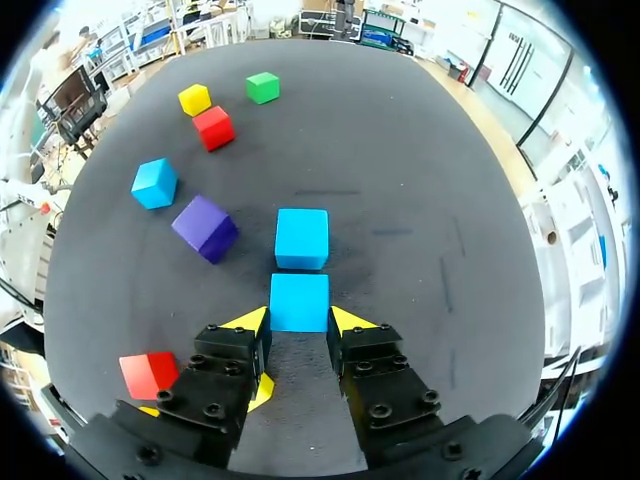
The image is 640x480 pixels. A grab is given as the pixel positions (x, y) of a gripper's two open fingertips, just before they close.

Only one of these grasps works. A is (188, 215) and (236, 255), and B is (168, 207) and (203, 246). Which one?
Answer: A

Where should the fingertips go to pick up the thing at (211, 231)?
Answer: [[168, 233], [260, 242]]

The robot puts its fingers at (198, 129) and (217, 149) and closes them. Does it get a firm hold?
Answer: Yes

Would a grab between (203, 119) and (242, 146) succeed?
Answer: Yes

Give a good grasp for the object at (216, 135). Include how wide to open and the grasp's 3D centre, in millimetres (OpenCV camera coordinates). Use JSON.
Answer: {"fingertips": [[191, 147], [237, 122]], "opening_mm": 54, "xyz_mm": [-93, -100, 184]}

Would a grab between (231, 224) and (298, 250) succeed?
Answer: No

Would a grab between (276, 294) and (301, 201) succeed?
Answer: Yes

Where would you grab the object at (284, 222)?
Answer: [[263, 244], [340, 246]]

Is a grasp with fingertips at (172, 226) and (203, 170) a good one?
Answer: No

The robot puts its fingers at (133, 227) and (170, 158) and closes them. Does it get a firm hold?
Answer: Yes

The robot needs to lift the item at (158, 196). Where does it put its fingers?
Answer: [[143, 215], [174, 165]]

